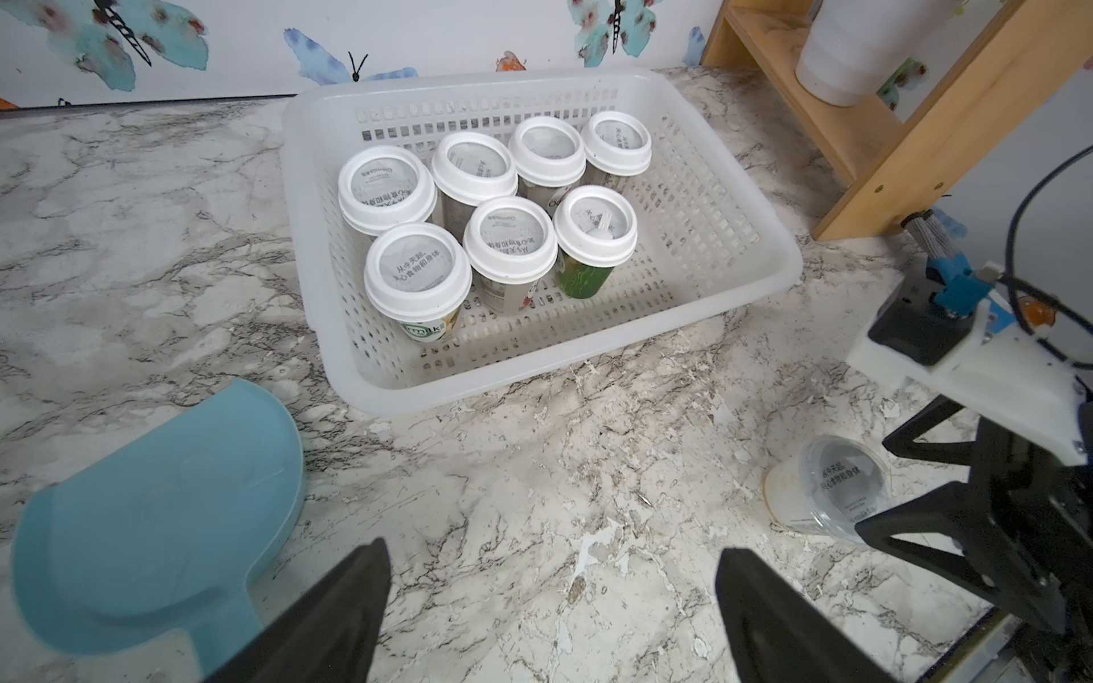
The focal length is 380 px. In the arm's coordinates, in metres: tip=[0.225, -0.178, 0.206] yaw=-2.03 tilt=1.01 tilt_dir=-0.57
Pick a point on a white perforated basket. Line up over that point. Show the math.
White perforated basket: pixel (719, 254)
Spot straight below the gripper: (501, 581)
Gap right in the image ≈ 0.169 m
Gap up in the image ≈ 0.233 m
Image right, in the arm's axes = (cos(yaw), sin(yaw)) = (cos(-2.03), sin(-2.03)) = (-0.443, -0.896)
Image up, in the arm's axes = (-sin(yaw), cos(yaw)) = (0.896, -0.443)
Move = gap right · image right + gap up · image up = 0.169 · (-0.443, -0.896) + 0.233 · (0.896, -0.443) = (0.134, -0.255) m
Goal = tip + move = (0.225, -0.178) + (0.134, -0.255) = (0.359, -0.433) m
Length of the move = √(0.134² + (-0.255)²) = 0.288 m
Already lined up (within 0.02 m)? 0.288 ≥ 0.02, so no
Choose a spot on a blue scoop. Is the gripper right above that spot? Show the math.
Blue scoop: pixel (142, 548)
Spot straight below the gripper: (501, 581)
Gap right in the image ≈ -0.222 m
Gap up in the image ≈ 0.015 m
Image right, in the arm's axes = (cos(yaw), sin(yaw)) = (cos(-2.03), sin(-2.03)) = (-0.443, -0.896)
Image up, in the arm's axes = (-sin(yaw), cos(yaw)) = (0.896, -0.443)
Move = gap right · image right + gap up · image up = -0.222 · (-0.443, -0.896) + 0.015 · (0.896, -0.443) = (0.112, 0.192) m
Goal = tip + move = (0.225, -0.178) + (0.112, 0.192) = (0.337, 0.014) m
Length of the move = √(0.112² + 0.192²) = 0.222 m
Lined up (within 0.02 m)? 0.222 ≥ 0.02, so no
